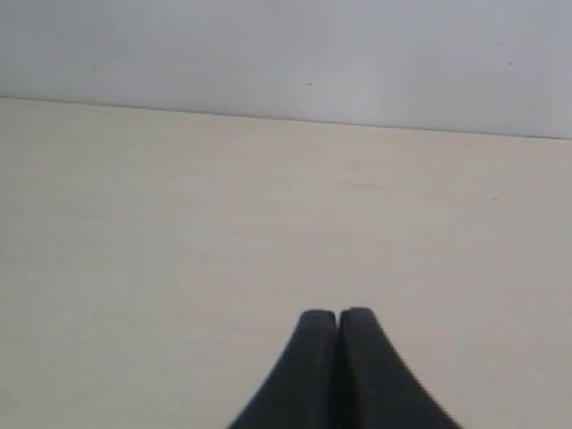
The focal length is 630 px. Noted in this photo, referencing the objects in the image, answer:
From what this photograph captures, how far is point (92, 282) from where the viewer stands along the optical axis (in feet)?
1.53

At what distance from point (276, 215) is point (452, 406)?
23.3 cm

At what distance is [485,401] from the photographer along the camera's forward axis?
0.37m

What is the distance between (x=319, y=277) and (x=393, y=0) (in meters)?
0.31

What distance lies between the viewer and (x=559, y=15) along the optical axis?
588 millimetres

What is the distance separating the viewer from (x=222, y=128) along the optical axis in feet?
2.28

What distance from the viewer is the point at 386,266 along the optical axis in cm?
47.5

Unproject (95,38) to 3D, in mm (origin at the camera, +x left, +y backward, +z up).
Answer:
(213, -715, 197)

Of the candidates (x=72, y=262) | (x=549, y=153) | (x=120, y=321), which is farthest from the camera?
(x=549, y=153)

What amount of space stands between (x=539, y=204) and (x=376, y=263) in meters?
0.18

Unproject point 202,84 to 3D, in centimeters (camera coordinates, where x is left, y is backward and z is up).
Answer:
(9.5, -71.8, 14.7)

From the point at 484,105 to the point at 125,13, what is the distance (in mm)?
400

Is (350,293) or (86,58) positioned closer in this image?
(350,293)

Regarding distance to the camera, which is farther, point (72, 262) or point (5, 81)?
point (5, 81)

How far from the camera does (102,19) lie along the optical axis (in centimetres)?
70.0

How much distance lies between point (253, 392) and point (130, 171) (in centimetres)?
30.5

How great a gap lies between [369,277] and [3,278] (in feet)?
0.86

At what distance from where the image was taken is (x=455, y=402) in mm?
366

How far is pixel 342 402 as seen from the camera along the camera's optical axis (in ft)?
0.34

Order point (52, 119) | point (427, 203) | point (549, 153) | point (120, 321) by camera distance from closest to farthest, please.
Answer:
point (120, 321) < point (427, 203) < point (549, 153) < point (52, 119)

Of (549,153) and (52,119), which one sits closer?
(549,153)

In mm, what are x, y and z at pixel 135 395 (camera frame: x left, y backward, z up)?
(86, -377, -103)

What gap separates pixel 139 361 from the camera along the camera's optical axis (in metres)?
0.40
